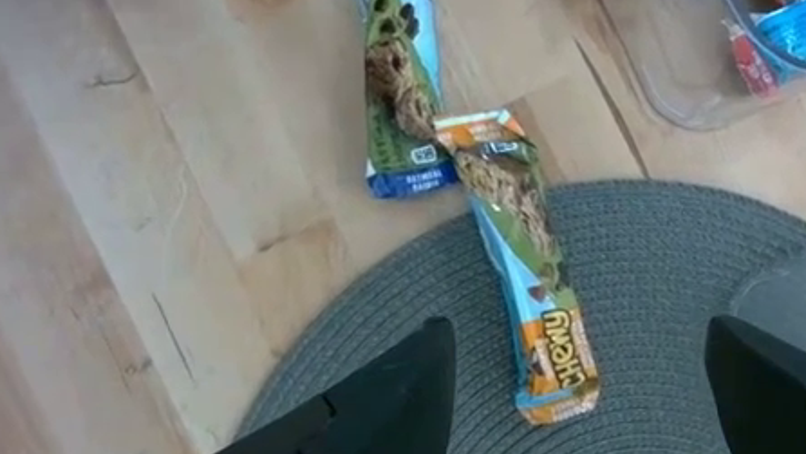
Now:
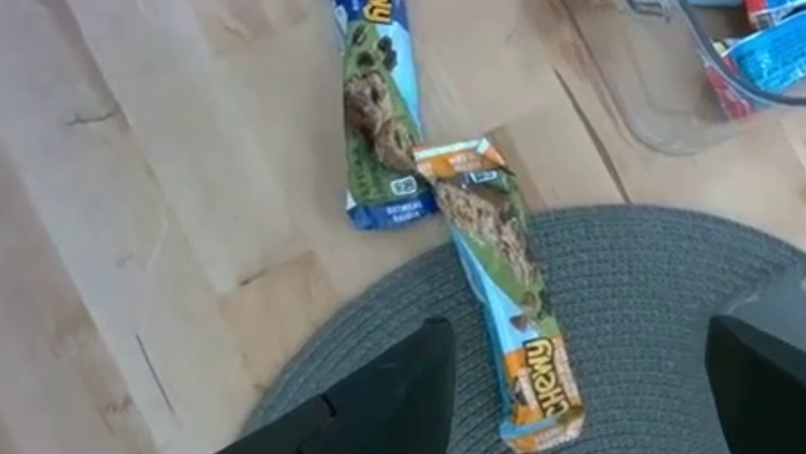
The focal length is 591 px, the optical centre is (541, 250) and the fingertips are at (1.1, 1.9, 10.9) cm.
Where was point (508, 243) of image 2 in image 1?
[528, 214]
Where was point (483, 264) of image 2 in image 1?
[502, 235]
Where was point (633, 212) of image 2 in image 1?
[652, 187]
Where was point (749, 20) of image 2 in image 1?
out of view
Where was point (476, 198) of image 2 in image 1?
[496, 168]
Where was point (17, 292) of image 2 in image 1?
[36, 249]
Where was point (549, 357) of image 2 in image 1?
[566, 328]
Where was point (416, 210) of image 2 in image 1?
[436, 179]
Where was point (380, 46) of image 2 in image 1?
[402, 13]
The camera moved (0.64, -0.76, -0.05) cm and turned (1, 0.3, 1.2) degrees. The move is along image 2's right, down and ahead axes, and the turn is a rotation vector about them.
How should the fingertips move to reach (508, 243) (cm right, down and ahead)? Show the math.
Same point in image 1: (528, 214)
Lens distortion: small
With the camera's turn undone = (528, 214) rotated by (-1, -0.3, -1.2) degrees = (524, 225)
Disparity in y = 225 - 243 = -18 px
Pixels from centre = 225 - 250 = -25 px
Depth = (focal length × move down - pixels from centre × move ahead) / disparity = (591 × (-0.76) - (-25) × (-0.05)) / (-18) = (-449.16 - 1.25) / (-18) = -450.41 / (-18) = 25.0 cm
Right of the camera = (x - centre x) × depth / focal length = (508 - 541) × 25.0 / 591 = -1.4 cm
Down from the camera = (y - centre y) × depth / focal length = (243 - 250) × 25.0 / 591 = -0.3 cm
Offset = (right, down, depth) - fingertips = (-1.4, -0.3, 25.0) - (1.1, 1.9, 10.9) = (-2.5, -2.2, 14.1) cm
Is that point where the fingertips would close? no
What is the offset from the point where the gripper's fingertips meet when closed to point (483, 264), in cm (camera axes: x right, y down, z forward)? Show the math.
Same point in image 1: (502, 235)
Lens distortion: small
With the camera's turn undone = (502, 235) rotated by (-1, -0.3, -1.2) degrees = (499, 246)
Disparity in y = 246 - 264 = -18 px
Pixels from centre = 246 - 250 = -4 px
Depth = (focal length × move down - pixels from centre × move ahead) / disparity = (591 × (-0.76) - (-4) × (-0.05)) / (-18) = (-449.16 - 0.2) / (-18) = -449.36 / (-18) = 25.0 cm
Right of the camera = (x - centre x) × depth / focal length = (483 - 541) × 25.0 / 591 = -2.5 cm
Down from the camera = (y - centre y) × depth / focal length = (264 - 250) × 25.0 / 591 = 0.6 cm
Offset = (right, down, depth) - fingertips = (-2.5, 0.6, 25.0) - (1.1, 1.9, 10.9) = (-3.6, -1.3, 14.1) cm
Is that point where the fingertips would close? no
